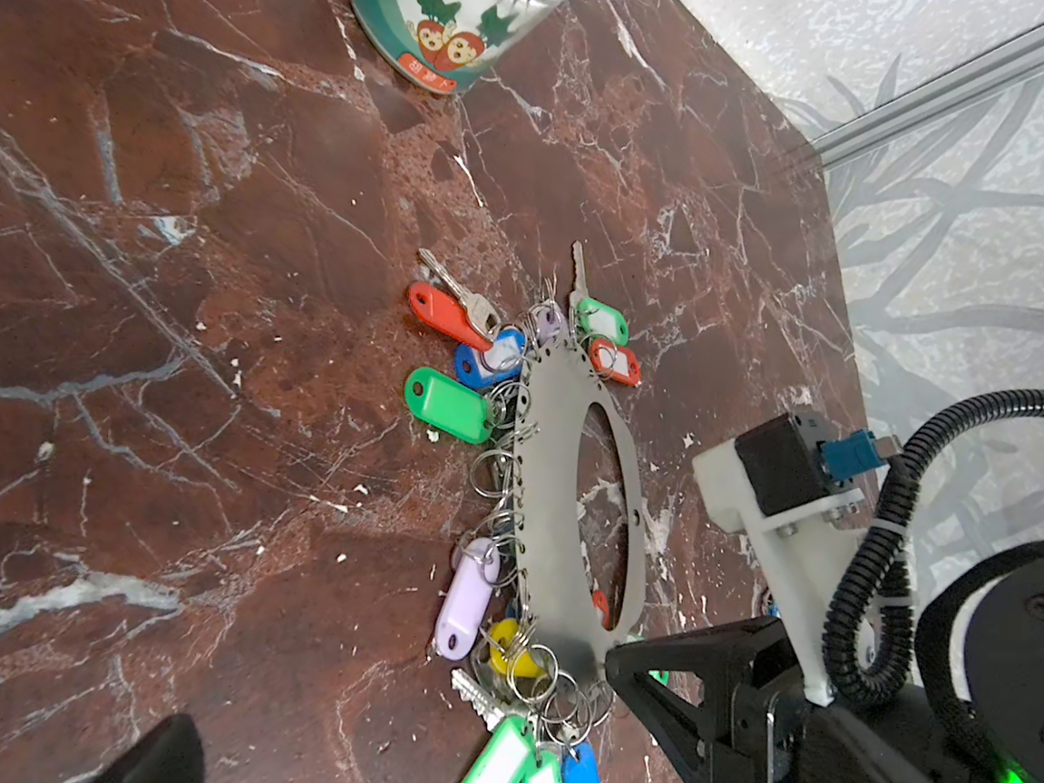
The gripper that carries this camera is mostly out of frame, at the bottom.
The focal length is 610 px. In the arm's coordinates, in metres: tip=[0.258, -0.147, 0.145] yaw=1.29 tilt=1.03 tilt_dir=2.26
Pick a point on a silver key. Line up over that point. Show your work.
Silver key: at (480, 312)
Where the gripper would land: (190, 688)
Gap right in the picture ≈ 0.109 m
Gap up in the picture ≈ 0.151 m
Picture right, in the arm's axes = (cos(yaw), sin(yaw)) = (cos(1.29), sin(1.29)) = (0.277, 0.961)
Picture up, in the arm's axes = (-sin(yaw), cos(yaw)) = (-0.961, 0.277)
Move = gap right * picture right + gap up * picture up = 0.109 * (0.277, 0.961) + 0.151 * (-0.961, 0.277) = (-0.115, 0.147) m
Goal = tip + move = (0.258, -0.147) + (-0.115, 0.147) = (0.143, 0.000) m
Distance to move = sqrt((-0.115)^2 + 0.147^2) = 0.187 m
Lined up to begin with (within 0.02 m)? 0.187 >= 0.02, so no
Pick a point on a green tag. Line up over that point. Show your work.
Green tag: at (437, 398)
Where the gripper would land: (190, 688)
Gap right in the picture ≈ 0.086 m
Gap up in the picture ≈ 0.105 m
Picture right, in the arm's axes = (cos(yaw), sin(yaw)) = (cos(1.29), sin(1.29)) = (0.277, 0.961)
Picture up, in the arm's axes = (-sin(yaw), cos(yaw)) = (-0.961, 0.277)
Move = gap right * picture right + gap up * picture up = 0.086 * (0.277, 0.961) + 0.105 * (-0.961, 0.277) = (-0.077, 0.112) m
Goal = tip + move = (0.258, -0.147) + (-0.077, 0.112) = (0.181, -0.035) m
Distance to move = sqrt((-0.077)^2 + 0.112^2) = 0.136 m
Lined up to begin with (within 0.02 m)? 0.136 >= 0.02, so no
